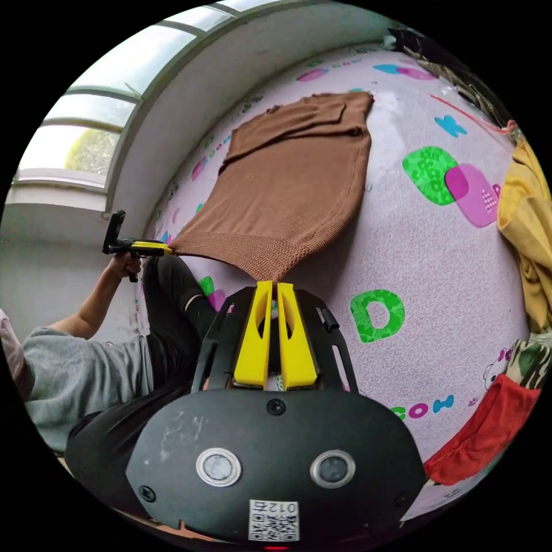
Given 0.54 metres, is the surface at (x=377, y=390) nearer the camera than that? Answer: yes
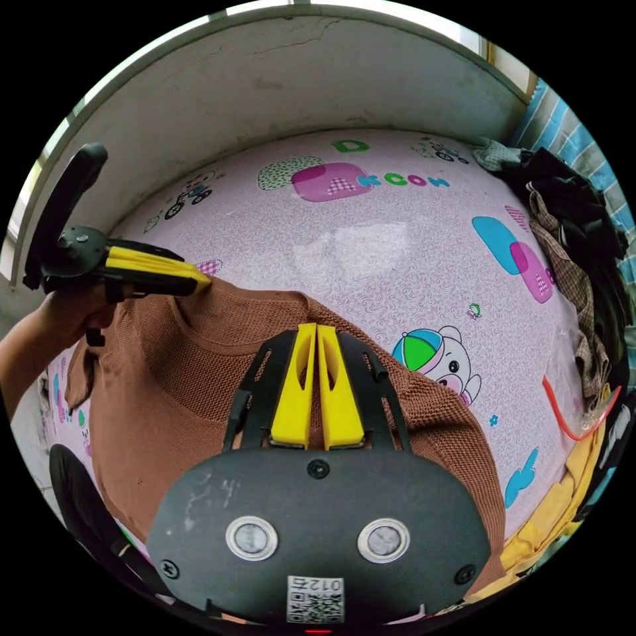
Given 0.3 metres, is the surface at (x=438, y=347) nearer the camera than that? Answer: yes
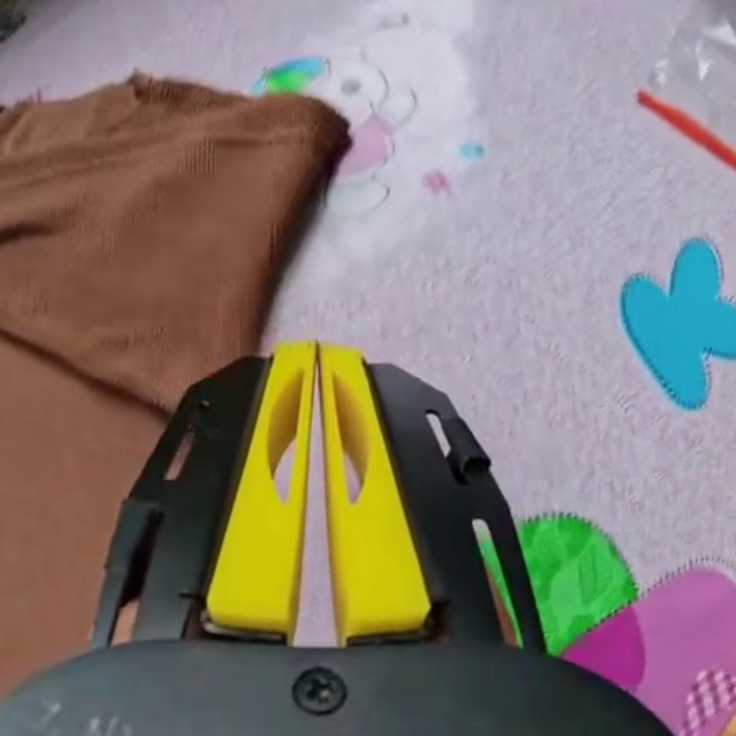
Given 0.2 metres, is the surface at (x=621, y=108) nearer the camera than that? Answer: no
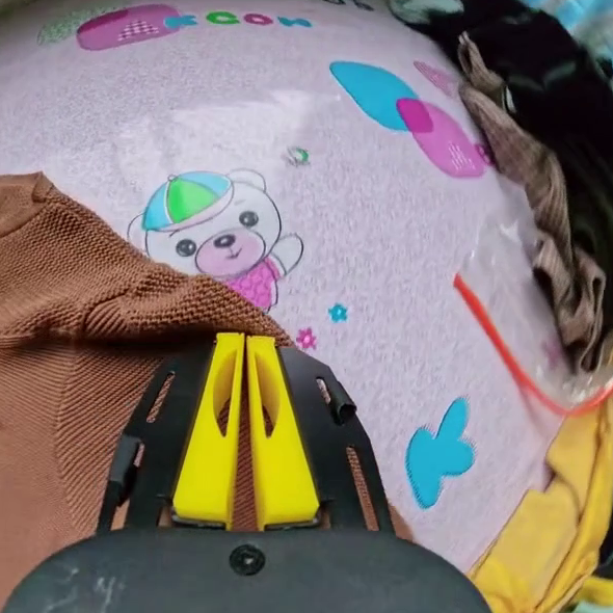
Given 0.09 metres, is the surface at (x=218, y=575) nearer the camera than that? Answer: yes
